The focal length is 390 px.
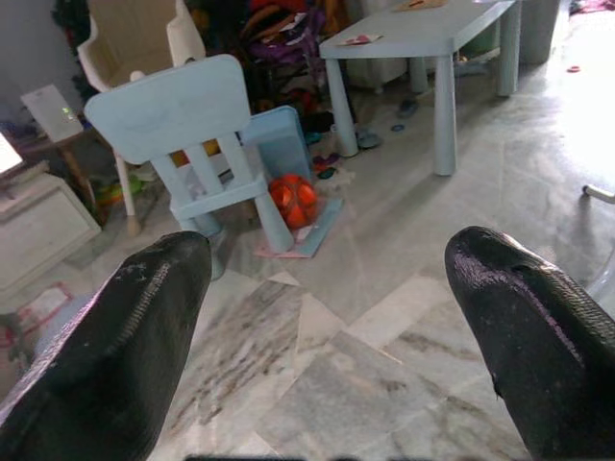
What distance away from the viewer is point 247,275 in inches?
49.46

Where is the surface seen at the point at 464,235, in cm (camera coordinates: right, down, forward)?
(3.9, 0.1, 9.8)

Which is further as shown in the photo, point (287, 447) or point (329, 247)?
point (329, 247)

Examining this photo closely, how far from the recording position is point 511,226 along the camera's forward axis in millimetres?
1153

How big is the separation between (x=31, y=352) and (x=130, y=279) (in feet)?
4.816

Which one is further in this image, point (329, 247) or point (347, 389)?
point (329, 247)

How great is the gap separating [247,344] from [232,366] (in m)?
0.070

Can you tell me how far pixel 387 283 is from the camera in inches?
43.47

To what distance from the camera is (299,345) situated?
1018mm

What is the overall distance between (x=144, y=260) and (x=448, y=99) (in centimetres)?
132.7

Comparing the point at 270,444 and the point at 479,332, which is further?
the point at 270,444

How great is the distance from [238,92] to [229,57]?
0.272ft

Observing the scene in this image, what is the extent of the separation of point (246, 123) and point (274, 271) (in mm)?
472

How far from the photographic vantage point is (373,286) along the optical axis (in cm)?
110.7

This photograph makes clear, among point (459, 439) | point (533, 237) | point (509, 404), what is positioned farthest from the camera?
point (533, 237)

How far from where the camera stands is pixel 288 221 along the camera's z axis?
1307mm

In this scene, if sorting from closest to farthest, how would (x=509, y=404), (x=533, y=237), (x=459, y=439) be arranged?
1. (x=509, y=404)
2. (x=459, y=439)
3. (x=533, y=237)

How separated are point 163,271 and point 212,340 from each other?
42.84 inches

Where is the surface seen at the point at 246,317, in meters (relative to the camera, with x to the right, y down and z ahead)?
(-0.181, 0.247, 1.125)

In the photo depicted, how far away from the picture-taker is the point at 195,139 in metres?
1.001

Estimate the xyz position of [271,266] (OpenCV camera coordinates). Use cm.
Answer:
(-12.3, 11.3, 126.3)

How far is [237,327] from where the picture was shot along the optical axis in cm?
110.5

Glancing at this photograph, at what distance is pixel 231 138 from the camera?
40.22 inches
